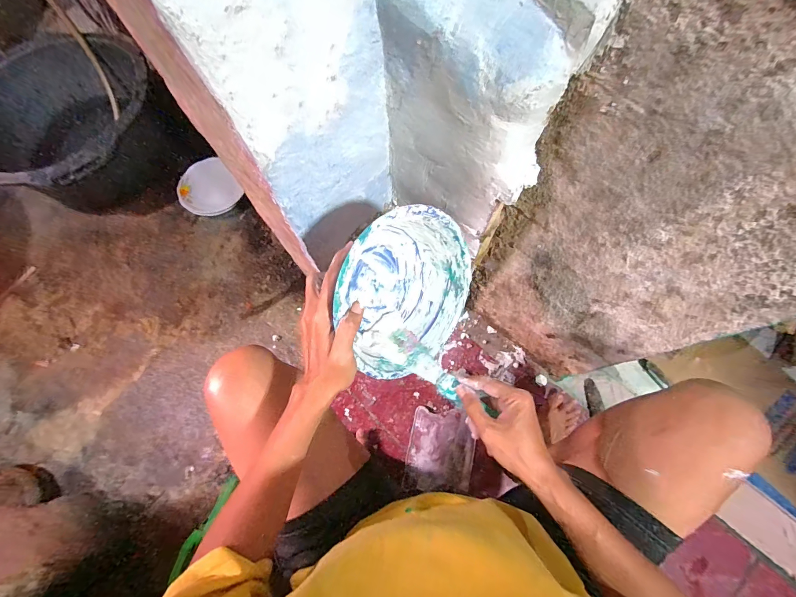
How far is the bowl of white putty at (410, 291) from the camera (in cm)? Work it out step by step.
Endpoints: (403, 205), (403, 377)
Physical size ≈ 20.6 cm
Apparent size = 377 − 205 = 172 px
Focal length ≈ 340 px
Depth = focal length × physical size ÷ apparent size = 340 × 20.6 ÷ 172 = 40.7 cm
